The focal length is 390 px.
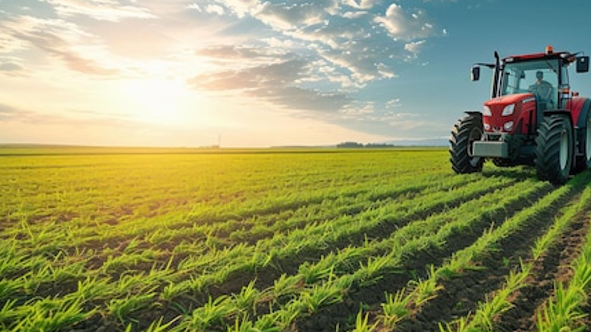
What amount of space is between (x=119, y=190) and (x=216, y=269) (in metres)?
8.04

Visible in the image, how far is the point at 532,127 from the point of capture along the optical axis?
10.0m

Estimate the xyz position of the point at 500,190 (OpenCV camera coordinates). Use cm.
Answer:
(490, 60, 872)

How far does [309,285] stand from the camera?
380cm

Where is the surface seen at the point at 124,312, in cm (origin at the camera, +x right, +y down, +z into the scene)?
(-138, 120, 337)

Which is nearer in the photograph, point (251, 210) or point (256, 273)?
point (256, 273)

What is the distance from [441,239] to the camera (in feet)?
16.4

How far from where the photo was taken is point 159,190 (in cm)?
1116

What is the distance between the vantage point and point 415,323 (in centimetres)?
298

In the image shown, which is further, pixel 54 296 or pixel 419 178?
pixel 419 178

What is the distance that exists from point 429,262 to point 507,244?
1380mm

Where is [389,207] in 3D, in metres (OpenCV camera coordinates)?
(1.78, 0.78, 7.14)

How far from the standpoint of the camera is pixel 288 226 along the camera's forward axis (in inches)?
243

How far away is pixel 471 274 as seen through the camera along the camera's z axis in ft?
12.9

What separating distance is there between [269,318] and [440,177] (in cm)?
1022

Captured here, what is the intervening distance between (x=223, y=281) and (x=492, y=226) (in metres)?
4.10

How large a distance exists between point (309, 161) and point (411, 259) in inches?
851

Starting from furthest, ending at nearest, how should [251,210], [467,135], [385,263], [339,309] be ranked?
[467,135]
[251,210]
[385,263]
[339,309]

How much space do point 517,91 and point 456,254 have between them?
8511mm

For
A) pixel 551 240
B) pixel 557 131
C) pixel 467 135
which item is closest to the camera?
pixel 551 240

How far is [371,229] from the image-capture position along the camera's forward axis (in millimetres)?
5765

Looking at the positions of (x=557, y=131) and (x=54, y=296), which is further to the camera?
(x=557, y=131)

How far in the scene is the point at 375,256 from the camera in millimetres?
4548
